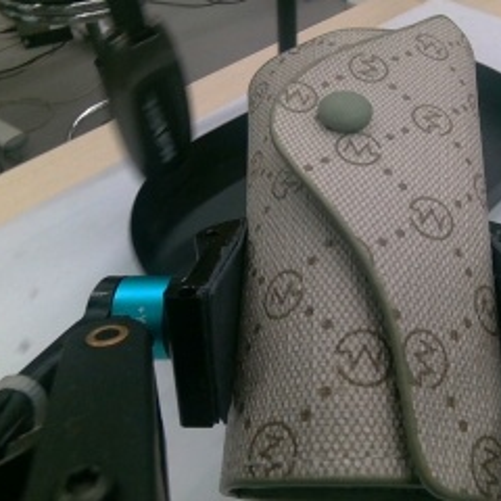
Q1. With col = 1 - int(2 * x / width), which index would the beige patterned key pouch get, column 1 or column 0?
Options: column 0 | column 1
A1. column 0

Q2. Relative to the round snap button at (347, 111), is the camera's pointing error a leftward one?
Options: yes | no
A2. yes

